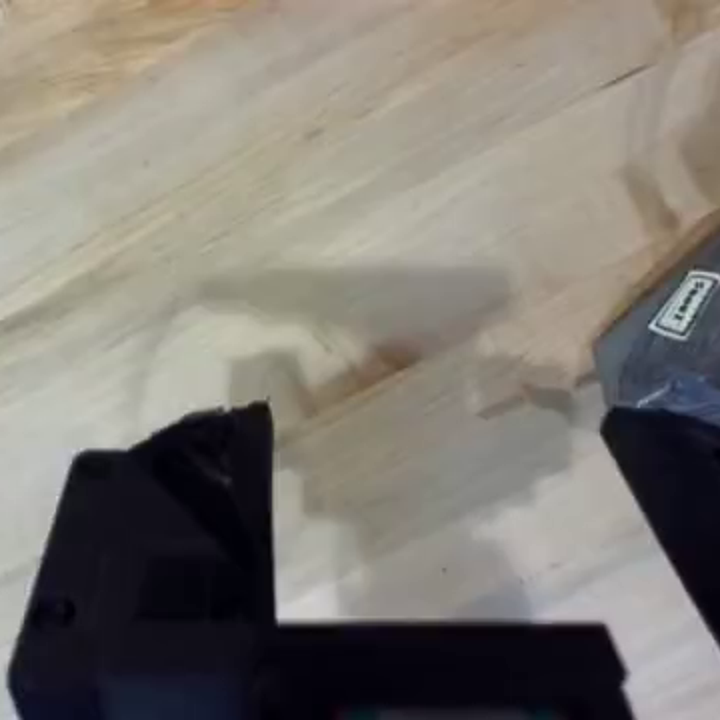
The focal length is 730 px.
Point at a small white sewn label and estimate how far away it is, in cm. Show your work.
Pixel: (677, 317)
Endpoints: (666, 335), (705, 272)
Apparent size = √((705 - 666)² + (335 - 272)²) = 74 px
Real size ≈ 3.7 cm
Distance = focal length · real size / apparent size = 730 · 3.7 / 74 = 36.5 cm
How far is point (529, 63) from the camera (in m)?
0.414
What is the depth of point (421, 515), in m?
0.420
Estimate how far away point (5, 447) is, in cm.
43.9
